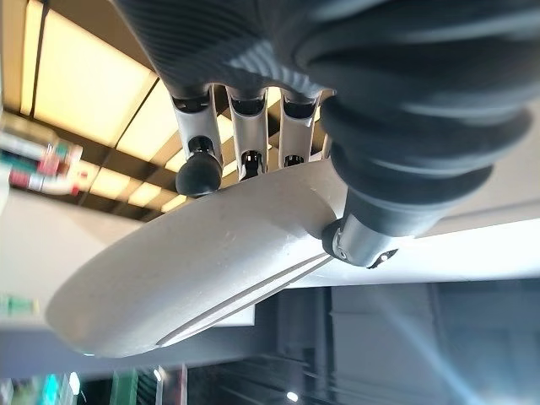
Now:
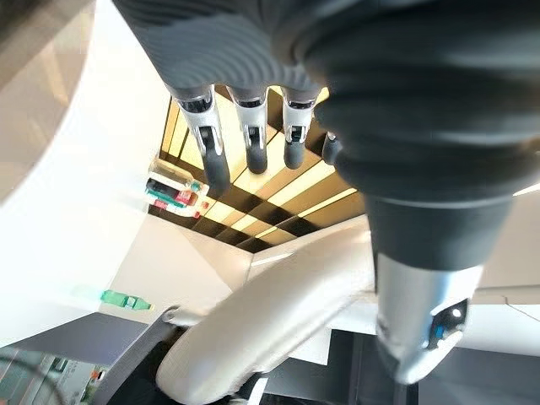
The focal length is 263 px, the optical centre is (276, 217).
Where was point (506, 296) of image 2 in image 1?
hidden
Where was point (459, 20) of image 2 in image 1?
on the gripper
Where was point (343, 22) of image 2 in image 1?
on the gripper
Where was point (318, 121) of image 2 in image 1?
on the gripper
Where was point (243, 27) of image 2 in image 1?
moved
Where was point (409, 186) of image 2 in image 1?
on the gripper
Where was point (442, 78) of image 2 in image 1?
on the gripper
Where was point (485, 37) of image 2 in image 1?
on the gripper
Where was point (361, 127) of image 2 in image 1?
on the gripper
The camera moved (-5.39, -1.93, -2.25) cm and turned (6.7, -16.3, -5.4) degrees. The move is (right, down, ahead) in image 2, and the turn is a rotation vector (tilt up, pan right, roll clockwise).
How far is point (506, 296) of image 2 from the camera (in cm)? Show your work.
In image 1: hidden, so can't triangulate
Estimated depth ≈ 51.6 cm
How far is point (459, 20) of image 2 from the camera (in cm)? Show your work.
In image 1: it moves with the camera, so can't triangulate
Estimated depth ≈ 4.3 cm
